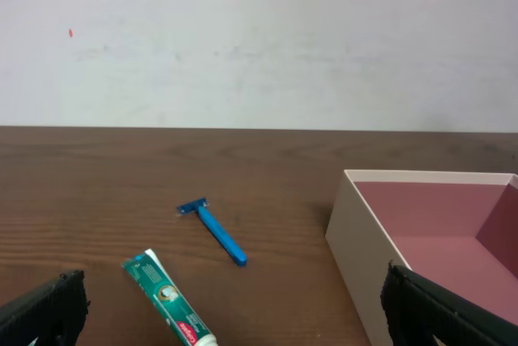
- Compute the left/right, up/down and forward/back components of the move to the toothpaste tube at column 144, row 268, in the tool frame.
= 0.080 metres left, 0.140 metres down, 0.156 metres forward
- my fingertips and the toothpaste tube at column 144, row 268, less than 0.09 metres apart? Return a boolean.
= False
